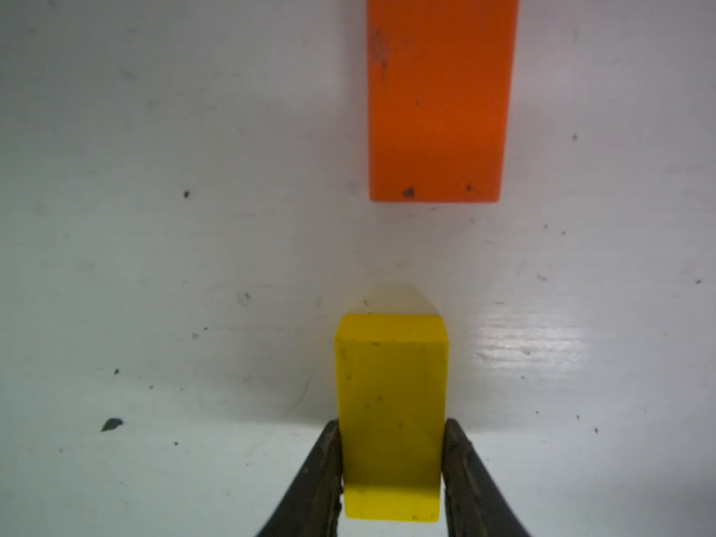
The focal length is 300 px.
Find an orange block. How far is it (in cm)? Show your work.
Location: (441, 45)
Edges: (368, 101), (508, 101)
Size in the image = 508 - 368 = 140 px
Actual size ~ 2.9 cm
Distance from the camera = focal length * actual size / size in the image = 300 * 2.9 / 140 = 6.2 cm
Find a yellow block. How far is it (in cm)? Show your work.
Location: (391, 349)
Edges: (339, 416), (444, 418)
Size in the image = sqrt((444 - 339)**2 + (418 - 416)**2) = 105 px
Actual size ~ 3.0 cm
Distance from the camera = focal length * actual size / size in the image = 300 * 3.0 / 105 = 8.6 cm
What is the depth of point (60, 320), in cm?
9.5
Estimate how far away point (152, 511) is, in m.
0.119
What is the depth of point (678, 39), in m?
0.067
